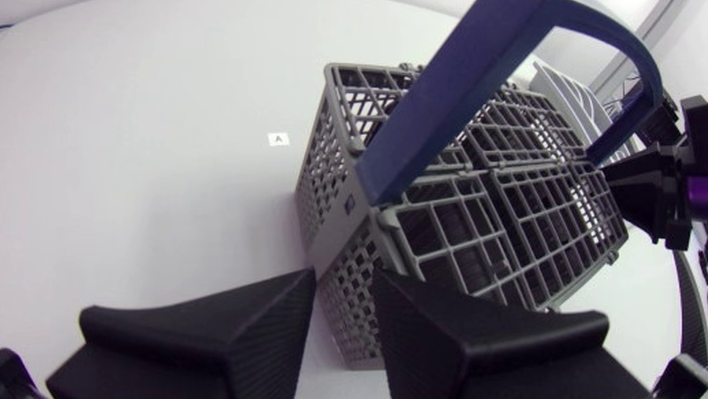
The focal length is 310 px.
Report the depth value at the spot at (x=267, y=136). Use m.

Approximately 0.260 metres.

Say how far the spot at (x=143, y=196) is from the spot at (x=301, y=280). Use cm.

Around 17.8 centimetres.

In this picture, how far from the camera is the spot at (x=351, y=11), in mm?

447 millimetres or so.

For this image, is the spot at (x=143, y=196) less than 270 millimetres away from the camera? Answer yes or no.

Yes

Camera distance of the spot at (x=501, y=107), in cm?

Its depth is about 18.4 centimetres.

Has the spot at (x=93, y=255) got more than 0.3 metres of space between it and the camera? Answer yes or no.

No

